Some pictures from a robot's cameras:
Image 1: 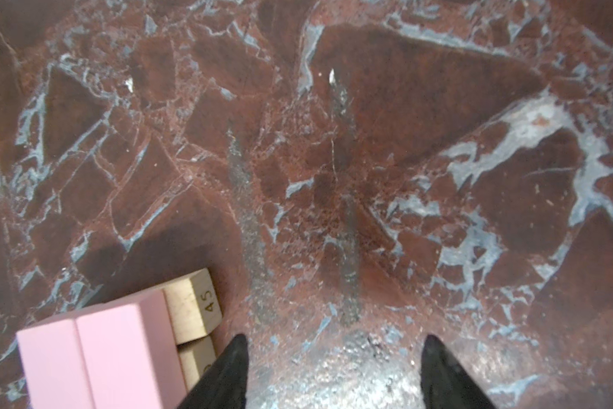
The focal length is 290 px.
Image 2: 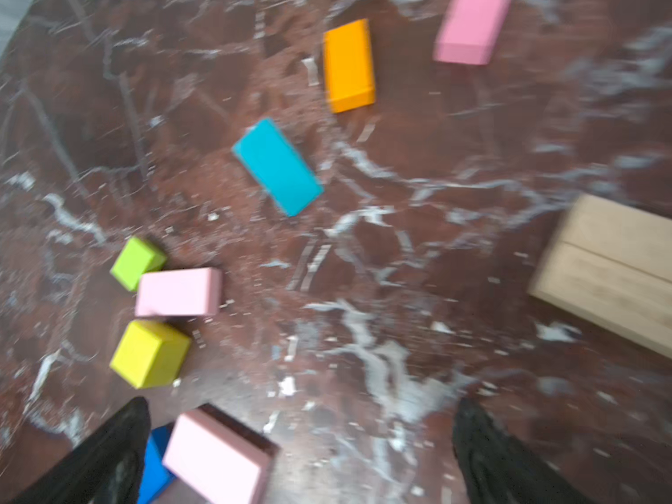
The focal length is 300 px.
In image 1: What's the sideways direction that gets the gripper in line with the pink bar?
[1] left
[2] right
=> 1
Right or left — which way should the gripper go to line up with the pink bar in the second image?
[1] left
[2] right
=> 2
